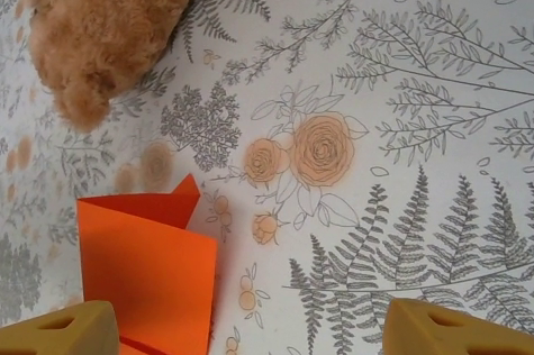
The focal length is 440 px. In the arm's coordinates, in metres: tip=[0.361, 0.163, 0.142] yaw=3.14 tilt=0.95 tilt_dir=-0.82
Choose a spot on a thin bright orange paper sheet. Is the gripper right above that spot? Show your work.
Thin bright orange paper sheet: at (146, 265)
Where the gripper would land: (461, 281)
Offset right in the image ≈ -0.173 m
Offset up in the image ≈ 0.003 m
Image right, in the arm's axes = (cos(yaw), sin(yaw)) = (cos(3.14), sin(3.14)) = (-1.000, 0.002)
Image up, in the arm's axes = (-sin(yaw), cos(yaw)) = (-0.002, -1.000)
Move = offset right × image right + offset up × image up = -0.173 × (-1.000, 0.002) + 0.003 × (-0.002, -1.000) = (0.173, -0.003) m
Goal = tip + move = (0.361, 0.163) + (0.173, -0.003) = (0.534, 0.160) m
Length of the move = √(0.173² + (-0.003)²) = 0.173 m
Lined up (within 0.02 m)? 0.173 ≥ 0.02, so no
